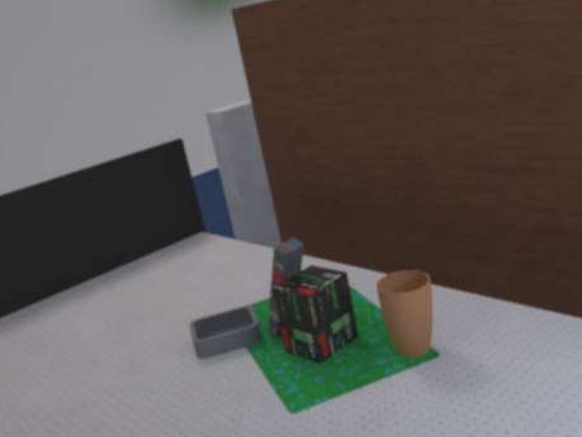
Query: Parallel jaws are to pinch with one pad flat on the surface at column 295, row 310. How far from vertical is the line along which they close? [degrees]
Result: 90°
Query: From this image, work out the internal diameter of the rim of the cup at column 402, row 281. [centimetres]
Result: 7.2 cm
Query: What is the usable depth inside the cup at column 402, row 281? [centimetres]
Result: 10.2 cm
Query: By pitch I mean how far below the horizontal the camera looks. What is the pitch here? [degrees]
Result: 17°
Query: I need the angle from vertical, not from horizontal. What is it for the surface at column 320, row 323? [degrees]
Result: 0°
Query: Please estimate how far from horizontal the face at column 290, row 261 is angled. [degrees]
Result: 68°
